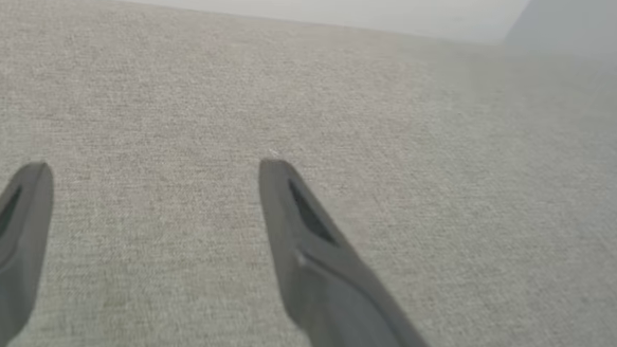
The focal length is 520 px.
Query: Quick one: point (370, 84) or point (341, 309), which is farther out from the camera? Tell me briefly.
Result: Farther: point (370, 84)
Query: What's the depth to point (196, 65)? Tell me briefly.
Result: About 0.285 meters from the camera.
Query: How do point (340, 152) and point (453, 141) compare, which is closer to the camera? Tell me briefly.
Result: Should be point (340, 152).
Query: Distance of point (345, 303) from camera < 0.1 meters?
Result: yes
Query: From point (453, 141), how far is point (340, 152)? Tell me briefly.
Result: About 0.075 meters, straight-line.
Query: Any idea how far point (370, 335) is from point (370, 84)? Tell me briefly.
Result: Around 0.266 meters.
